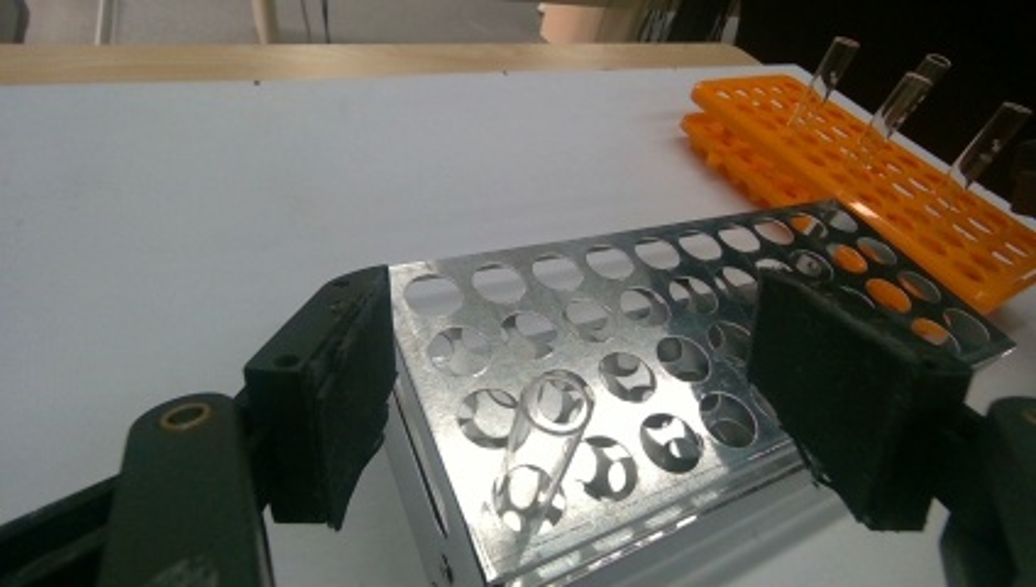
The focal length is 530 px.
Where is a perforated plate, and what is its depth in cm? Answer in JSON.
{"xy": [616, 309], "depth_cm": 18.4}
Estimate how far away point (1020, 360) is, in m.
0.332
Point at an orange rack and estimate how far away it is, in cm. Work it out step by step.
Location: (792, 165)
Endpoints: (694, 90), (1017, 292)
Apparent size = √((1017 - 694)² + (292 - 90)²) = 381 px
Real size ≈ 23.9 cm
Distance = focal length · real size / apparent size = 530 · 23.9 / 381 = 33.2 cm
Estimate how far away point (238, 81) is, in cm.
37.0
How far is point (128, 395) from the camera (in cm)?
20.4
